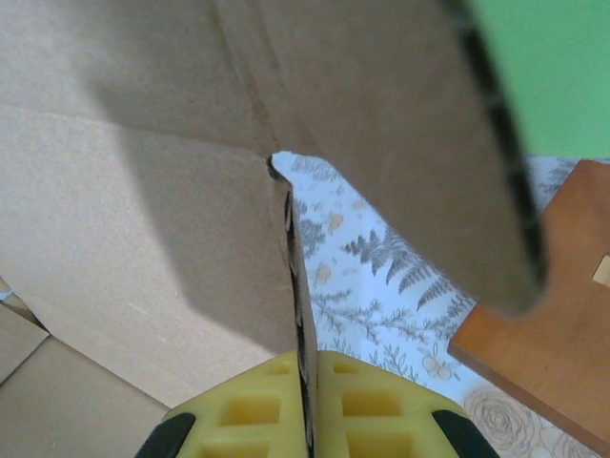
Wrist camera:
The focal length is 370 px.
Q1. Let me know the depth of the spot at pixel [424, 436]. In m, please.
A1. 0.057 m

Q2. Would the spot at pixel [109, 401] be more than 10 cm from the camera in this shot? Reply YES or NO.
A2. YES

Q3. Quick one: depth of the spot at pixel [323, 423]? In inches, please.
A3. 2.4 in

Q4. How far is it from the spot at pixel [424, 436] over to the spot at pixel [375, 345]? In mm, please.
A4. 206 mm

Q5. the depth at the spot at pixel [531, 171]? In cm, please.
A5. 33.5 cm

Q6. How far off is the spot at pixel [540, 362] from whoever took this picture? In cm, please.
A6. 21.1 cm

